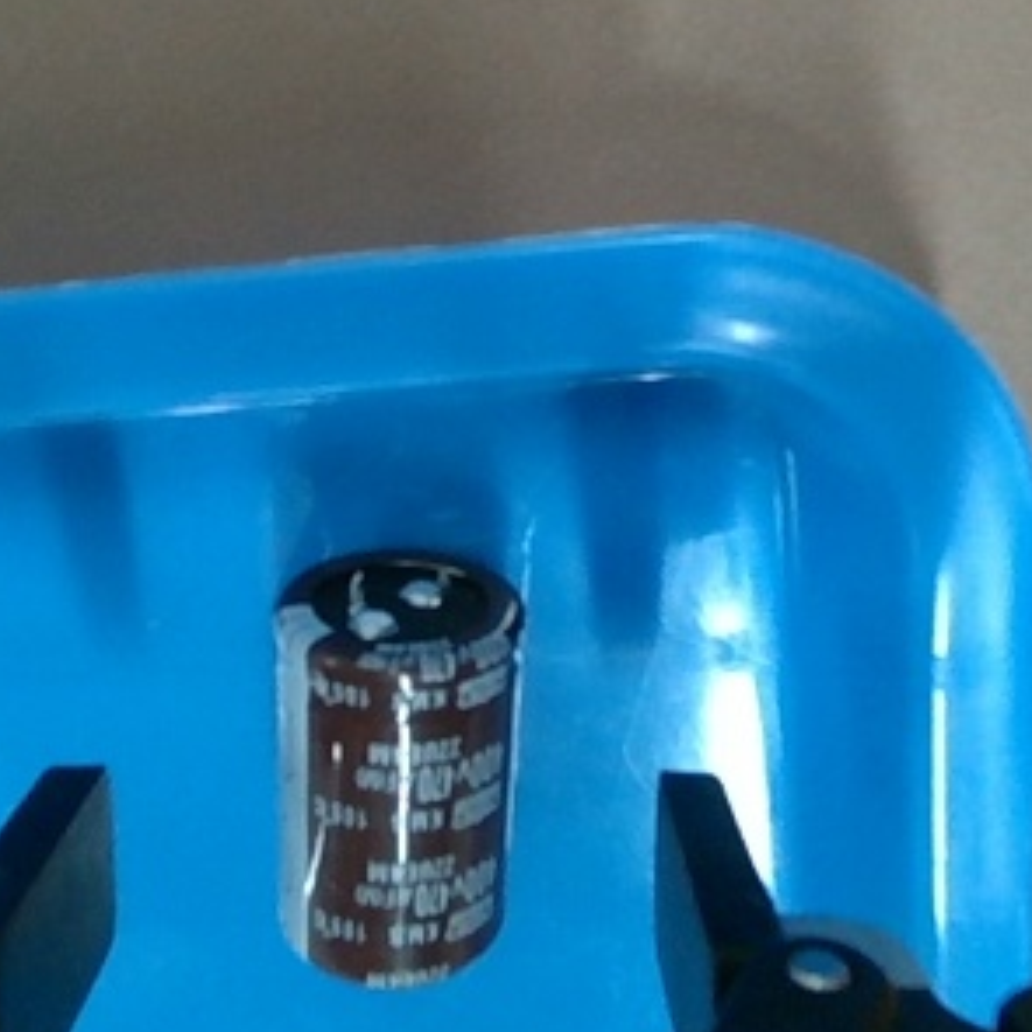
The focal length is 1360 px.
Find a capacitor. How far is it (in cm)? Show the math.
Location: (404, 764)
Opposite edges: (400, 550), (400, 988)
Size in the image = 988 - 550 = 438 px
Actual size ≈ 5.3 cm
Depth = focal length · actual size / size in the image = 1360 · 5.3 / 438 = 16.5 cm
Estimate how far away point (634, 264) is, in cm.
13.4
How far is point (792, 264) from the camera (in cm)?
13.2
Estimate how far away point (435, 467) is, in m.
0.17
